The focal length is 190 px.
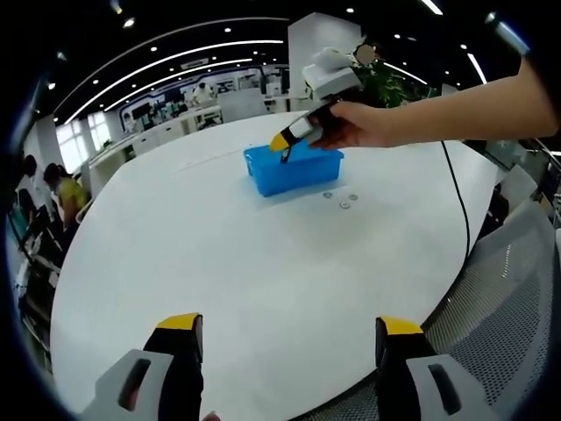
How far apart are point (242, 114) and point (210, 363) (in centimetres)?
175.2

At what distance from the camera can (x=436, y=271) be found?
18.3 centimetres

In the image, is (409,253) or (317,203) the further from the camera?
(317,203)

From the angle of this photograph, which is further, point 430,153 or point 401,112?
point 430,153

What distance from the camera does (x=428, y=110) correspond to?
139mm

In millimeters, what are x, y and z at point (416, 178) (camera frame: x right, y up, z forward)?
(301, 114, 357)

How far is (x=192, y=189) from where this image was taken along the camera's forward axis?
0.35 m

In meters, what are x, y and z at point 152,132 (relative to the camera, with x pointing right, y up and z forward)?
(-1.806, 1.226, 1.667)

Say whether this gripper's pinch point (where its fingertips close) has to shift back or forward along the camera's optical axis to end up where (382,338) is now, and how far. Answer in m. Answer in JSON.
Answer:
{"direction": "back", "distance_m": 0.038}

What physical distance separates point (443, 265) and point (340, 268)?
6.15 inches

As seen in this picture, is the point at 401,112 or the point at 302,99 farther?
the point at 302,99

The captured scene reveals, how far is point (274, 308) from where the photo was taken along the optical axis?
17.2 cm

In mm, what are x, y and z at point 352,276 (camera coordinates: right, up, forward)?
(69, -57, 193)

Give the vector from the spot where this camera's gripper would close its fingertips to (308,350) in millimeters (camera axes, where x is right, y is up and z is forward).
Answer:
(12, -53, 23)

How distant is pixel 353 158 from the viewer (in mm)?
427

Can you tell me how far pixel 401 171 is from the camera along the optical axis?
0.38m

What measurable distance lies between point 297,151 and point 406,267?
32.0 centimetres

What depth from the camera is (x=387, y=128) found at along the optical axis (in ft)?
0.59

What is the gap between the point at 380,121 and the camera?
177 millimetres

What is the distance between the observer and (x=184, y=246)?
236 mm

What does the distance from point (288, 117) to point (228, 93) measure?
0.90m

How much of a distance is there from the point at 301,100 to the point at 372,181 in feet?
9.51

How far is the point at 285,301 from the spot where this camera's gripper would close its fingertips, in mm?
65

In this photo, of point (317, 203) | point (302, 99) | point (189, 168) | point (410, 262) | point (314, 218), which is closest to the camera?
point (410, 262)

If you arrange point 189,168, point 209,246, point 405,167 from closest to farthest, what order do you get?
1. point 209,246
2. point 405,167
3. point 189,168

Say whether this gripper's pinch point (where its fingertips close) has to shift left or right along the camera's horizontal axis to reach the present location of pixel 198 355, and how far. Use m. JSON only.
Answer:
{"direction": "left", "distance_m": 0.050}

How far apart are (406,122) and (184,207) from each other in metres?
0.38
